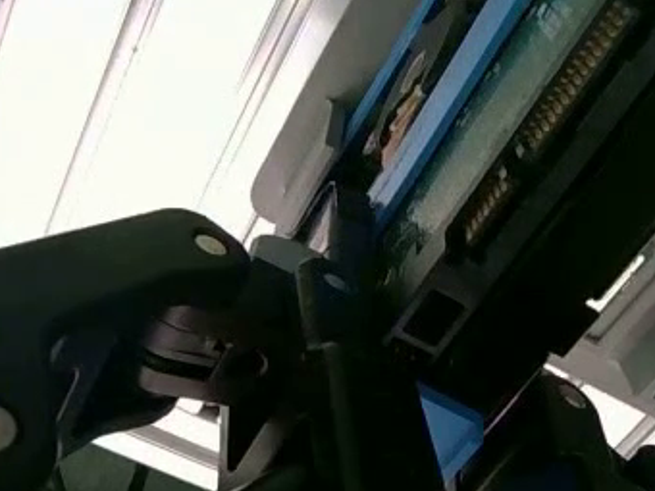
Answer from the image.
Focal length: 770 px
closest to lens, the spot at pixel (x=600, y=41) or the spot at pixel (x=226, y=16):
The spot at pixel (x=600, y=41).
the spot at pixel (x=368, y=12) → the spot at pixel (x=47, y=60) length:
104 mm.
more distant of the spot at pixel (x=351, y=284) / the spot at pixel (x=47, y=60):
The spot at pixel (x=47, y=60).
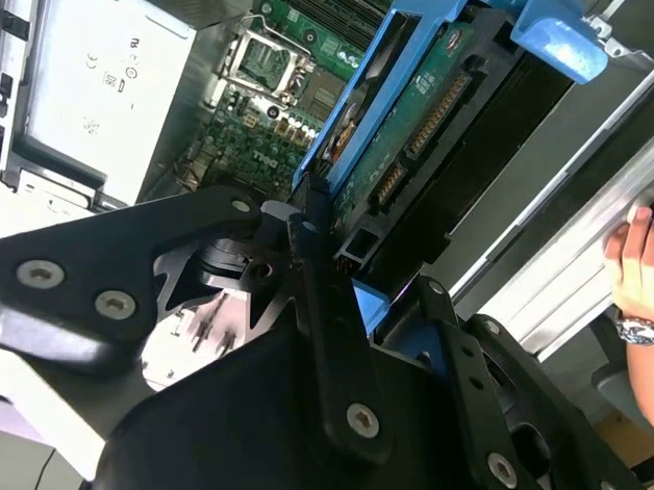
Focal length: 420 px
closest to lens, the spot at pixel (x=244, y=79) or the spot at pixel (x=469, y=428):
The spot at pixel (x=469, y=428).
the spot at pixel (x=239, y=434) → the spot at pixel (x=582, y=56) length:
106 mm.
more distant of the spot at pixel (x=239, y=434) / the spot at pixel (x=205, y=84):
The spot at pixel (x=205, y=84).
